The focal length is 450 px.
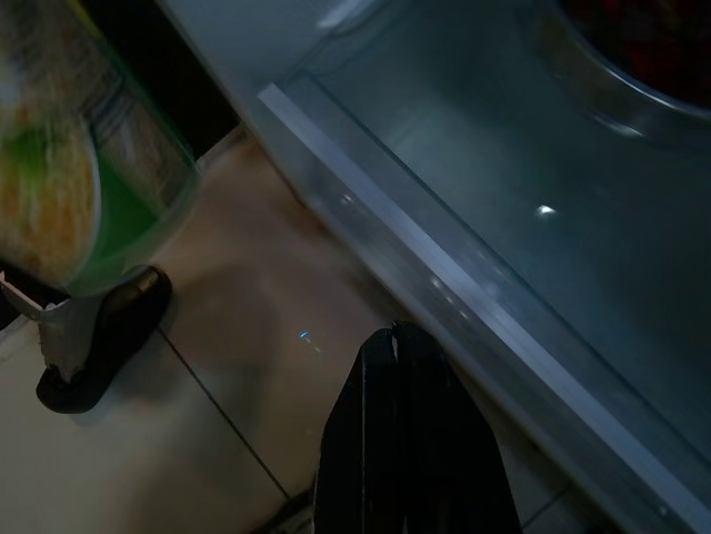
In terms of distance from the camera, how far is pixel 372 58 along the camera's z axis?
253 millimetres

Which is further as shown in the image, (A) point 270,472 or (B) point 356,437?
(A) point 270,472

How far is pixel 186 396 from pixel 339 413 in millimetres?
551

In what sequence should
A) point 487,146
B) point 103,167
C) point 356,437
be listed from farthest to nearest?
point 487,146, point 103,167, point 356,437

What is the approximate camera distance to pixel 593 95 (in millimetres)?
205

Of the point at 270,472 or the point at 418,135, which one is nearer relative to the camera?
the point at 418,135

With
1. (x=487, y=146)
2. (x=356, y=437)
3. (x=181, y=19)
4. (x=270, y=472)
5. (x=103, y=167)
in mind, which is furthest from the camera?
(x=270, y=472)

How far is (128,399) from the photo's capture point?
0.56m

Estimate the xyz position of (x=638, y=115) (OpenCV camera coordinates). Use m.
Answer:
(0.122, -0.063, 0.194)

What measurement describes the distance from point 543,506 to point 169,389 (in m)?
0.46

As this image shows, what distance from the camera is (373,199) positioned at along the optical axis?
0.20 metres

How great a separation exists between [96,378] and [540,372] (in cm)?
54.7

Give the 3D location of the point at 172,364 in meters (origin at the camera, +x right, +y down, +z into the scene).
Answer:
(-0.236, 0.134, 0.577)

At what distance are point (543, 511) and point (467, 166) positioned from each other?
0.41 metres

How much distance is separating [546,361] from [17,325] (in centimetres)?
65.1

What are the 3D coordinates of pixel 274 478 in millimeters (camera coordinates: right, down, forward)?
(-96, 259, 529)

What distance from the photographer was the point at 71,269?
13.2 centimetres

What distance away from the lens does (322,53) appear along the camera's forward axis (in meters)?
0.23

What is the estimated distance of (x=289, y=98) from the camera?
224mm

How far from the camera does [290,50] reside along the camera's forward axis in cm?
22.1

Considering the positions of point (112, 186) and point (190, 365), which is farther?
point (190, 365)

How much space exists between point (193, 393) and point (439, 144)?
0.47m

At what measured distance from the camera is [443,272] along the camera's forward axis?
0.640 feet
